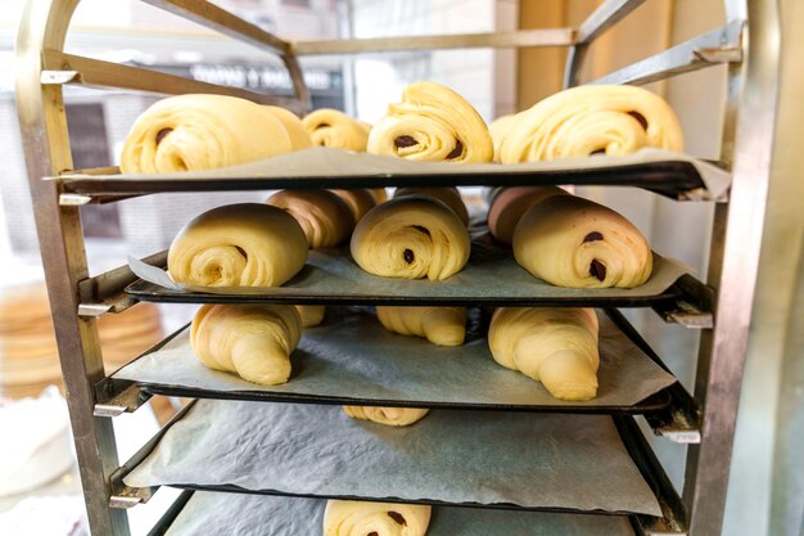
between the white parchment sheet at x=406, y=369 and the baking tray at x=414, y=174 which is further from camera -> white parchment sheet
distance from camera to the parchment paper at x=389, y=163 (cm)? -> 37
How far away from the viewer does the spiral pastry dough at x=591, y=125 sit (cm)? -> 40
